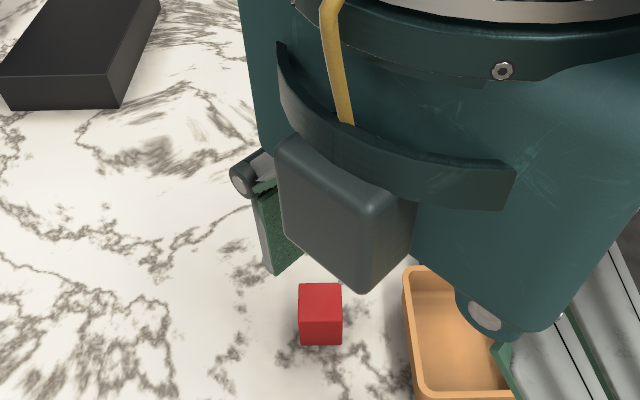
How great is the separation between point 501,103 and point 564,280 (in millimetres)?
42

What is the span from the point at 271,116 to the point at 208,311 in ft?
1.263

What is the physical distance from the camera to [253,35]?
0.133 meters

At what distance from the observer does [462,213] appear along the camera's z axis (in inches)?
4.43

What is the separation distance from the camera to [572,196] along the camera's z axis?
89 mm

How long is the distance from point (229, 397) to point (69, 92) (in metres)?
0.497

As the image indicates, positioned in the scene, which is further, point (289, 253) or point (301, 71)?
point (289, 253)

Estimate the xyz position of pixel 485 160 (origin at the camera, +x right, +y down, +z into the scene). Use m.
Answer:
(0.032, -0.008, 0.096)

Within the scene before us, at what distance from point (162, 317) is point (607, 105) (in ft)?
1.581

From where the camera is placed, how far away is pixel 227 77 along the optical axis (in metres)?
0.765

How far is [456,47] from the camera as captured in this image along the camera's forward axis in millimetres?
80

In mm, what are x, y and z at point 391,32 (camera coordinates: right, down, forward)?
(12, -28, 83)

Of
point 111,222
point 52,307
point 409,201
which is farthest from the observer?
point 111,222

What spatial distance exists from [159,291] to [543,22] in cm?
49.8

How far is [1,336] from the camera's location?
48.4 centimetres

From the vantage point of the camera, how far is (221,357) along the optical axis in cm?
46.5

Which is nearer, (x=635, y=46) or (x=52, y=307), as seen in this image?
(x=635, y=46)

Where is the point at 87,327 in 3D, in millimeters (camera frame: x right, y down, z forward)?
(-231, 126, 488)

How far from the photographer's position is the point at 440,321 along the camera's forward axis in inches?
18.92

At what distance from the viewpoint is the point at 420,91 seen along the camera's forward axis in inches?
3.97

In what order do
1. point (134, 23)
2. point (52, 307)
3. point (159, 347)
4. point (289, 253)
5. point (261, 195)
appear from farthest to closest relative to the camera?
1. point (134, 23)
2. point (52, 307)
3. point (159, 347)
4. point (289, 253)
5. point (261, 195)

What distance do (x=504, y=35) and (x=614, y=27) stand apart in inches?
0.69

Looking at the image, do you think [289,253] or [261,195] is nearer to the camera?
[261,195]
